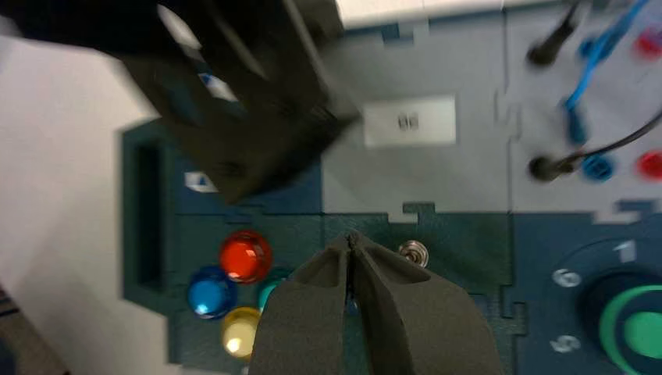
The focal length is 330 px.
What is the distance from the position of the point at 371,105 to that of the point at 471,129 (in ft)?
0.177

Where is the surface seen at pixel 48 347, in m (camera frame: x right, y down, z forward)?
(-0.297, 0.171, 0.348)

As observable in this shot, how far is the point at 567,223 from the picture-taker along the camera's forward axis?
0.527 ft

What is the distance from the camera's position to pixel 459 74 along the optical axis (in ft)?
0.567

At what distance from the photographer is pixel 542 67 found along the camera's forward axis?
0.163 m

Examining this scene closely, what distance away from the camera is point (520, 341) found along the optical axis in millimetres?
165

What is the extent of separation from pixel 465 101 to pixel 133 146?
207 millimetres

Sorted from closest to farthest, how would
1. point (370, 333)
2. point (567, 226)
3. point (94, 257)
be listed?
point (370, 333) → point (567, 226) → point (94, 257)

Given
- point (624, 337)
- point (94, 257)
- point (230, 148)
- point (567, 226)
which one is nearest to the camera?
point (230, 148)

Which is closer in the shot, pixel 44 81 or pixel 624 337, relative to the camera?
pixel 624 337

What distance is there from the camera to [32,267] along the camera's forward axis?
1.164ft

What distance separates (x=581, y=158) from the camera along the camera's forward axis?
15.7 cm

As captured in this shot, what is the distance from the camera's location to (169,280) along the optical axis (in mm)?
214

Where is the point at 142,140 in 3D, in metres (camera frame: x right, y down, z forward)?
(-0.123, -0.030, 0.218)

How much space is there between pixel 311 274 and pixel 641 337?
0.144 meters

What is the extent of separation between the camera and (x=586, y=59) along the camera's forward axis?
0.158 meters

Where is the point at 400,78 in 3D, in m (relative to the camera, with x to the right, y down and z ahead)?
(0.039, -0.058, 0.180)

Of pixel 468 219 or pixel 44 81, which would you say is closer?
pixel 468 219

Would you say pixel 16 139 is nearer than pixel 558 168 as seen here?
No

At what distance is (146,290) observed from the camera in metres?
0.218

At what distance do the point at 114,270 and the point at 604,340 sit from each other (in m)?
0.379

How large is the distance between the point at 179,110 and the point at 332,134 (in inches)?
1.90

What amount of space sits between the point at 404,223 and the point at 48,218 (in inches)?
14.92
